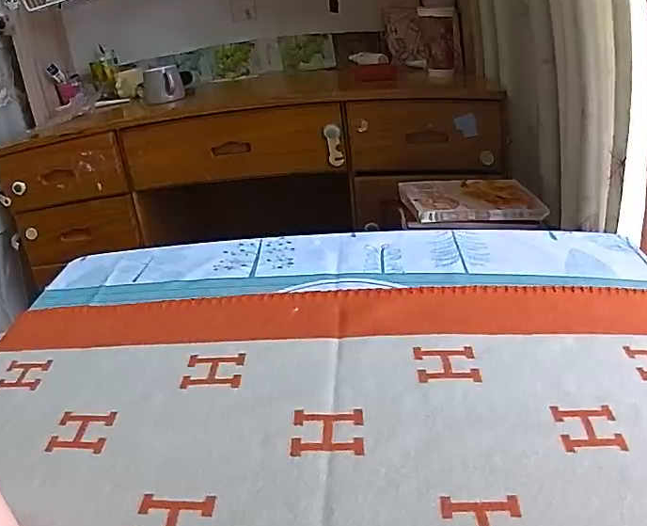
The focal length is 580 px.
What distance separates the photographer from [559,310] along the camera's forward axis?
47.2 cm

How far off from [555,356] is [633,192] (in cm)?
48.0

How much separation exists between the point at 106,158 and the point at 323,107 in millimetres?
505

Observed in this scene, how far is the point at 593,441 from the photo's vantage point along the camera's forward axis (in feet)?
1.07

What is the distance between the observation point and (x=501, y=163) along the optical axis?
122.4 centimetres

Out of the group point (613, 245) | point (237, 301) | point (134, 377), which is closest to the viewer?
point (134, 377)

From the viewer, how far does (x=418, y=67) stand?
1.46m

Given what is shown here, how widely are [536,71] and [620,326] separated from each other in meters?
0.77

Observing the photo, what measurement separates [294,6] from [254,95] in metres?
0.51

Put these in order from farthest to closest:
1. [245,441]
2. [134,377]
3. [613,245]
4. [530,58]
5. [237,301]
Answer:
[530,58]
[613,245]
[237,301]
[134,377]
[245,441]

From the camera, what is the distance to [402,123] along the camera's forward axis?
3.951 ft

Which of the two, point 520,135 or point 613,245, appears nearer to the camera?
point 613,245

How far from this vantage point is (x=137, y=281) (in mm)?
585

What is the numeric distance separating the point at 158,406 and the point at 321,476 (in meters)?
0.14

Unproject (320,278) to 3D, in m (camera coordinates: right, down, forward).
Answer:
(-0.003, 0.014, 0.553)

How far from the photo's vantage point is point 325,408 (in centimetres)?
37.6

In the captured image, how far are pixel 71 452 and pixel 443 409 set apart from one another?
25.5cm

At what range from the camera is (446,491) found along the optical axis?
0.30m

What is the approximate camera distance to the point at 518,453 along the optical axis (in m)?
0.33

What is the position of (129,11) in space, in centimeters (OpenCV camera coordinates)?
(-54.9, -81.6, 161.6)

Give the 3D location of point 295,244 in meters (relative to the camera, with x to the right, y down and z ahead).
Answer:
(-0.030, -0.021, 0.636)

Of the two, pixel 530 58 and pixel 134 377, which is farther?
pixel 530 58

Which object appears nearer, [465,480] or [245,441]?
[465,480]
